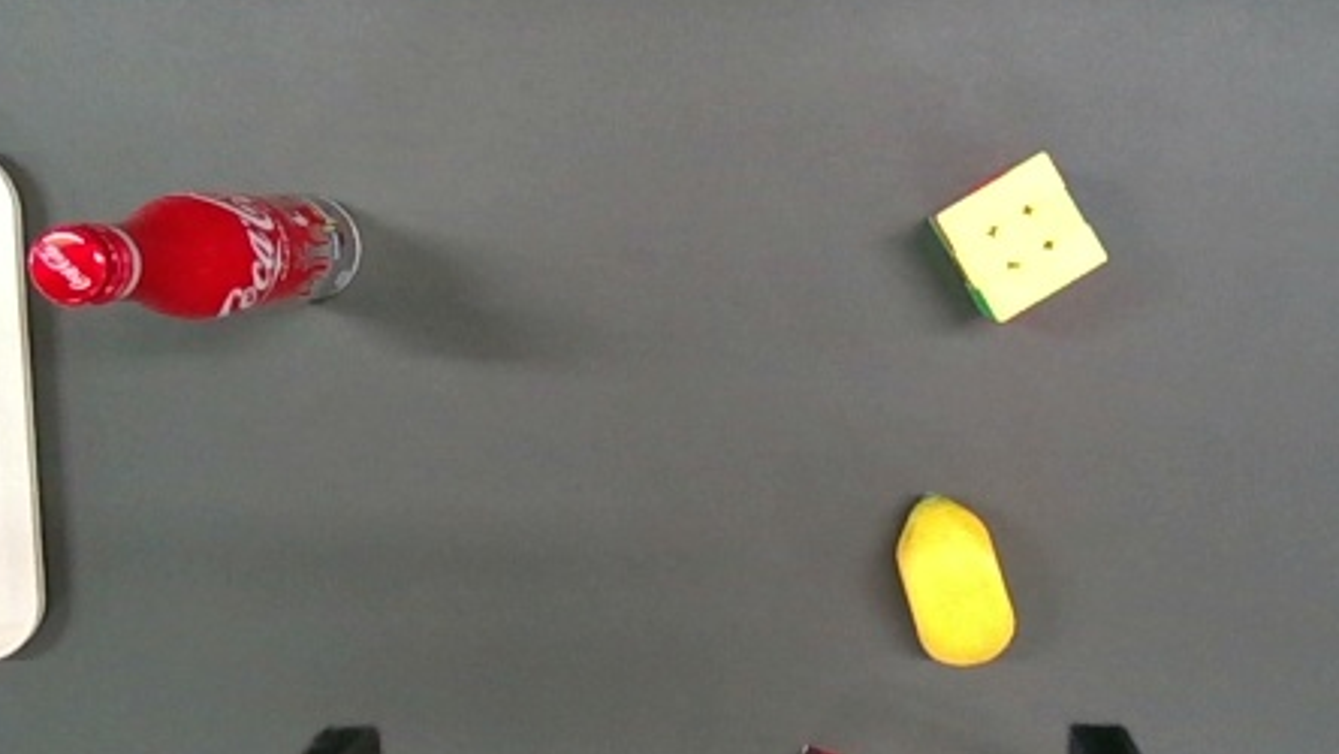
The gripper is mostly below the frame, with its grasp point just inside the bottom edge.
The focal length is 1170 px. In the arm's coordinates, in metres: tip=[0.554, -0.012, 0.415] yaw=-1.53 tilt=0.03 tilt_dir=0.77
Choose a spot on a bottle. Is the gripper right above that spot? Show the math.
Bottle: pixel (194, 257)
Going straight down, the gripper lands at: (790, 366)
Error right in the image: about -0.225 m
Error up in the image: about 0.063 m
Image right, in the arm's axes = (cos(yaw), sin(yaw)) = (cos(-1.53), sin(-1.53)) = (0.041, -0.999)
Image up, in the arm's axes = (-sin(yaw), cos(yaw)) = (0.999, 0.041)
Move = error right * image right + error up * image up = -0.225 * (0.041, -0.999) + 0.063 * (0.999, 0.041) = (0.054, 0.227) m
New position = tip + move = (0.554, -0.012) + (0.054, 0.227) = (0.608, 0.215) m
Length of the move = sqrt(0.054^2 + 0.227^2) = 0.233 m
Lined up (within 0.02 m)? 0.233 >= 0.02, so no
